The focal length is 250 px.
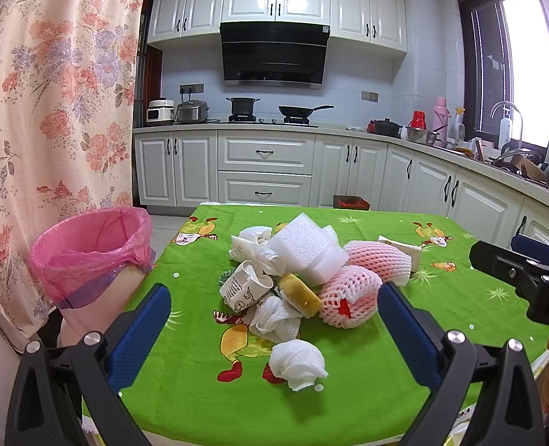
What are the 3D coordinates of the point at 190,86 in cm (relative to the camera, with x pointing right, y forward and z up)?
(-83.8, 211.6, 135.5)

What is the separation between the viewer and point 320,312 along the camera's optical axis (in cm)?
30.4

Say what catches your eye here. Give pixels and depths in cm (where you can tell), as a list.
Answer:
- pink-lined bin (92, 251)
- printed paper cup (244, 285): 30.8 cm

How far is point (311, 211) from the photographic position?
68.5cm

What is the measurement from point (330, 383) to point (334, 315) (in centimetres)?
8.8

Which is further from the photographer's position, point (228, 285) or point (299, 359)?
point (228, 285)

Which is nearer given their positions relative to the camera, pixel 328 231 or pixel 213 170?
pixel 328 231

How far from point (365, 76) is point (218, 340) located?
8.253 ft

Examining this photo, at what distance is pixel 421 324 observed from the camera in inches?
2.96

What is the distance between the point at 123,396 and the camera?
185 mm

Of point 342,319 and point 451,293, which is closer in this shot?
point 342,319

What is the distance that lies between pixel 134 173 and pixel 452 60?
3014 mm

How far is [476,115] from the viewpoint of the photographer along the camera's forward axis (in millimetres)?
1383

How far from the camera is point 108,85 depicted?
1.763 feet

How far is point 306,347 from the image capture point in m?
0.236

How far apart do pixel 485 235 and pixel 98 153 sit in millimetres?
1376

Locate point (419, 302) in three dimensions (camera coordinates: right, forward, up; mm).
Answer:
(237, 344, -132)

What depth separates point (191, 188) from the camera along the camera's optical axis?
197.0cm
